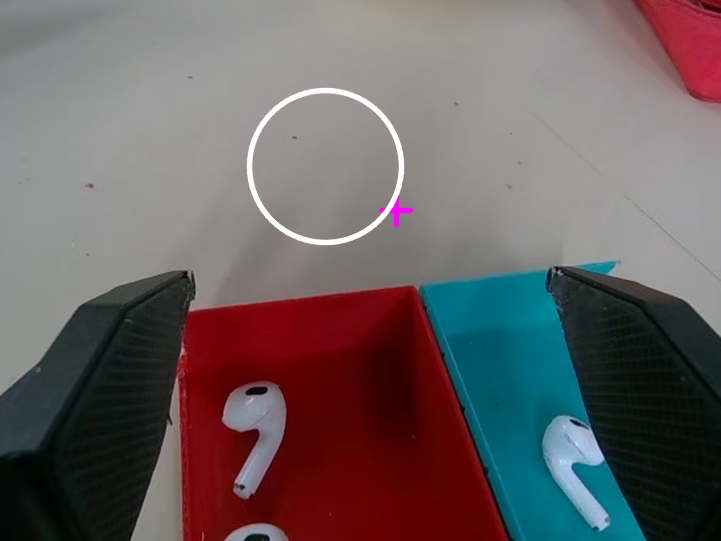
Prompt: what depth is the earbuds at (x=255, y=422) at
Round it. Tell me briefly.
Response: Looking through the camera, the earbuds at (x=255, y=422) is about 15 cm away.

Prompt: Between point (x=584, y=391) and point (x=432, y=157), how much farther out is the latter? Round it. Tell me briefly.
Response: The depth gap between point (x=584, y=391) and the farther point (x=432, y=157) is 16 cm.

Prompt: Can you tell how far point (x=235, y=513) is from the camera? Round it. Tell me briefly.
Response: Point (x=235, y=513) sits 14 cm from the camera.

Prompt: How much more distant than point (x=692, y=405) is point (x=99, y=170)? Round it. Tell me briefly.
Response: The depth gap between point (x=692, y=405) and the farther point (x=99, y=170) is 15 cm.

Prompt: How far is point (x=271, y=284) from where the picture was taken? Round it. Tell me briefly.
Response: The z-distance from the camera to point (x=271, y=284) is 19 cm.

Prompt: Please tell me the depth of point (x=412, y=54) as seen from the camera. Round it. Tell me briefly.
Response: Point (x=412, y=54) is at a depth of 31 cm.

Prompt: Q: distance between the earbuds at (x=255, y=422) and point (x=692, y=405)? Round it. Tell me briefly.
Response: Straight-line distance, the earbuds at (x=255, y=422) to point (x=692, y=405): 11 cm.

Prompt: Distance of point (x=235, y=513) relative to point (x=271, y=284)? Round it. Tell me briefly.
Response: The vector from point (x=271, y=284) to point (x=235, y=513) has a length of 8 cm.

